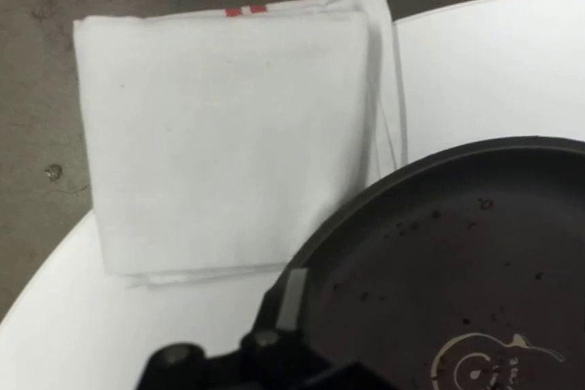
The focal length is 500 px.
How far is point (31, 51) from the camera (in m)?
0.884
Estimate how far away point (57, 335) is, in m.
0.301
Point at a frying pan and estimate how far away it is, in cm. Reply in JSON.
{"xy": [455, 259], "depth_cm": 31.5}
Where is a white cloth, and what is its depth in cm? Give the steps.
Position in the image: (243, 112)
Opposite edges: (88, 154), (401, 121)
Span in the image = sqrt((401 - 88)**2 + (154 - 121)**2) = 315 px
Actual span ~ 17.5 cm
Distance from the camera = focal length * actual span / span in the image = 500 * 17.5 / 315 = 27.8 cm
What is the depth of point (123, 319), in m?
0.303
